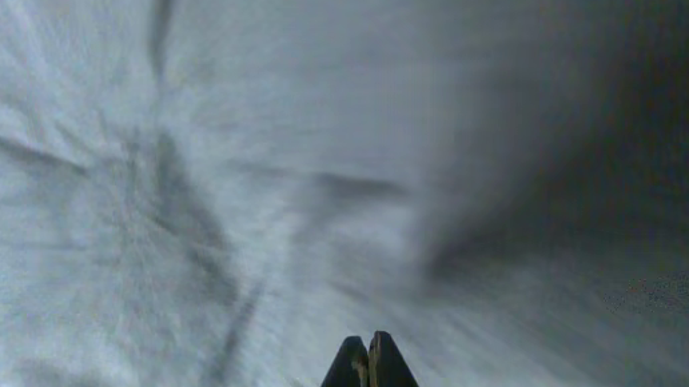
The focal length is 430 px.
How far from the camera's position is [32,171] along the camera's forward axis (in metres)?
0.208

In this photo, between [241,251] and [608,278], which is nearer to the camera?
[608,278]

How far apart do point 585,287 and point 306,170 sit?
91 millimetres

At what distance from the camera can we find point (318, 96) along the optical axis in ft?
0.442

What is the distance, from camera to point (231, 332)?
0.598ft

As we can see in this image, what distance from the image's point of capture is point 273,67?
0.139 metres

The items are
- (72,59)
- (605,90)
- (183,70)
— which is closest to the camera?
(605,90)

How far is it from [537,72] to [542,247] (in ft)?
0.156

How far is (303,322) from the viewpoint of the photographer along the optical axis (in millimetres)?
164

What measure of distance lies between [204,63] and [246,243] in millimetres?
65

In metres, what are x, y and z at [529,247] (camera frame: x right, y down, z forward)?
(0.053, 0.015, 0.120)

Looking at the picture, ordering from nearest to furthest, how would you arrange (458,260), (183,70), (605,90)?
(605,90)
(458,260)
(183,70)

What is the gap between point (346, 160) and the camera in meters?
0.137

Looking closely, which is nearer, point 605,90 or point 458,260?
point 605,90

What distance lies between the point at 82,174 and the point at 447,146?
0.524ft

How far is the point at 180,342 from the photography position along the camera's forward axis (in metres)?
0.199

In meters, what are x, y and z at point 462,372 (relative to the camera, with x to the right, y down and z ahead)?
(0.040, 0.060, 0.141)

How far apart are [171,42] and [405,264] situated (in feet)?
0.359

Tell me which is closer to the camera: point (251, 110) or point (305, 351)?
point (251, 110)

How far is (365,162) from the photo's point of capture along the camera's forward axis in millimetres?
134

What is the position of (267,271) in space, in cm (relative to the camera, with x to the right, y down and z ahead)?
(-2.9, 3.0, 16.4)

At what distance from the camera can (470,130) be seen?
11.8cm

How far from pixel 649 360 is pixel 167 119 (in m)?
0.175
